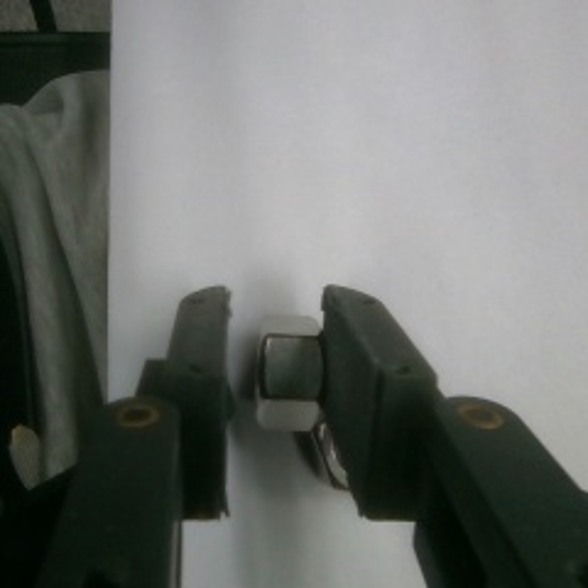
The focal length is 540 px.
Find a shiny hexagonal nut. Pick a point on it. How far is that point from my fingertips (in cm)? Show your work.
Where the fingertips would meet: pixel (268, 325), depth ≈ 11.2 cm
Shiny hexagonal nut: pixel (290, 346), depth ≈ 9.1 cm
Forward = object depth - fingertip depth = 9.1 - 11.2 = -2.1 cm
Right of the fingertips ≈ 0.2 cm
Down from the fingertips ≈ 0.2 cm
Straight-line distance = sqrt(forward^2 + right^2 + down^2) = sqrt((-2.1)^2 + 0.2^2 + 0.2^2) = 2.1 cm
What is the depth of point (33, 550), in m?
0.057
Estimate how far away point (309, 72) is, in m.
0.136
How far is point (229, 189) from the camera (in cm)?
13.0
